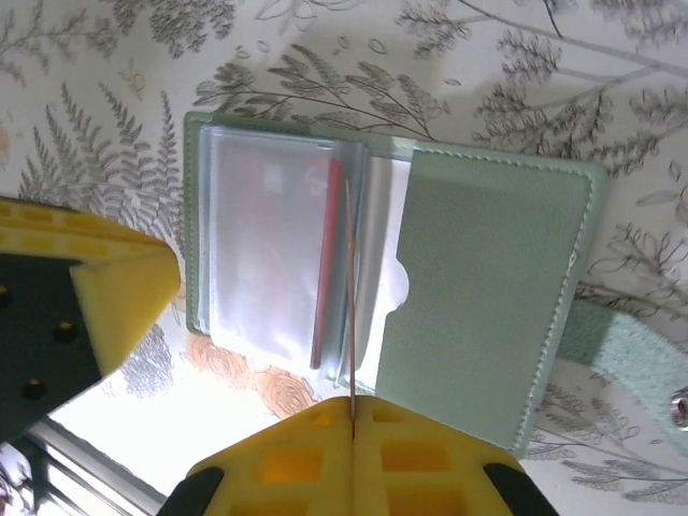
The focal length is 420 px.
(1) how far between the red strip seen at (x=327, y=268) and the pale green strap seen at (x=633, y=356)
Options: 10.3 cm | 14.9 cm
Solution: 10.3 cm
(2) Where along the depth axis is pixel (x=321, y=352), counting from the camera?
Options: 16.9 cm | 8.5 cm
Solution: 16.9 cm
(3) Please determine whether the pale green strap seen at (x=633, y=356) is closer to the camera than the red strip seen at (x=327, y=268).
Options: Yes | No
Solution: Yes
(4) What's the length of the vector from pixel (x=587, y=190) to pixel (x=23, y=374)?
Options: 37.0 cm | 16.2 cm | 10.7 cm | 24.4 cm
Solution: 16.2 cm
(5) Pixel (x=525, y=255): more than 30 cm from the lens or not?
Options: No | Yes
Solution: No
(6) Estimate the camera's range to pixel (x=41, y=60).
Options: 36.4 cm | 21.9 cm
Solution: 21.9 cm
(7) For this image, determine the depth of pixel (x=23, y=374).
Options: 4.9 cm | 10.7 cm
Solution: 10.7 cm
(8) I'd like the distance from the camera to pixel (x=487, y=329).
Options: 14.1 cm | 29.8 cm
Solution: 14.1 cm
